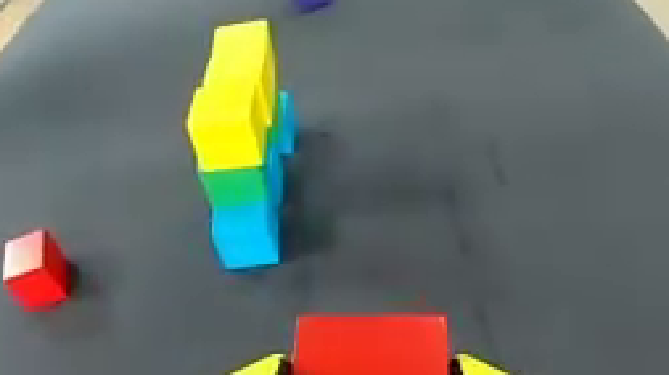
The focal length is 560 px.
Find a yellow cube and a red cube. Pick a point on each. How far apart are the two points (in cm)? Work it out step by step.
Yellow cube: at (228, 125), depth ≈ 24.2 cm
Red cube: at (35, 265), depth ≈ 25.4 cm
Offset in the image plane ≈ 13.9 cm
Depth offset = 25.4 − 24.2 = 1.2 cm
Total distance = √(offset in the image plane² + depth offset²) = √(13.9² + 1.2²) = 14.0 cm
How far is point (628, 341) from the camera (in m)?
0.235
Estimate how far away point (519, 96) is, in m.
0.382
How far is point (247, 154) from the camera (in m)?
0.253
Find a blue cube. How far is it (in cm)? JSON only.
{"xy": [247, 231], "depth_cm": 27.8}
